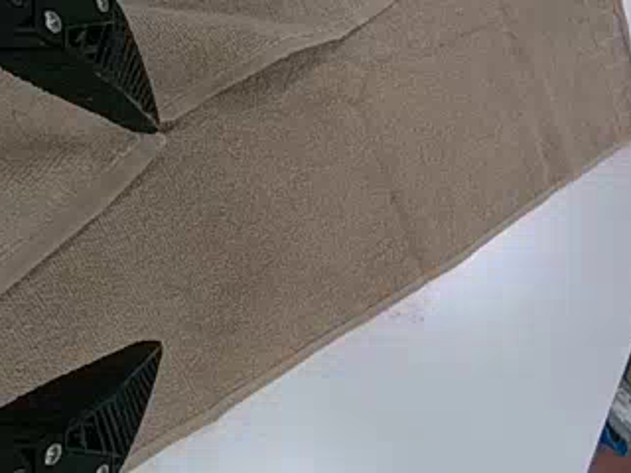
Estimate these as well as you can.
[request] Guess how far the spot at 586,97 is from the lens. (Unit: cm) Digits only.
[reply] 46
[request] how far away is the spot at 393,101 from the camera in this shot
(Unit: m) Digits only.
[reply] 0.33
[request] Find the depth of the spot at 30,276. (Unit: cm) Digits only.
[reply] 22
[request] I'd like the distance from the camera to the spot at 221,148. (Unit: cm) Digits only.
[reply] 27
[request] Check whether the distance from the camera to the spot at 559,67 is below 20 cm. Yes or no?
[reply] no
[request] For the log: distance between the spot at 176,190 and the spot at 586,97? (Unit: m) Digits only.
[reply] 0.45
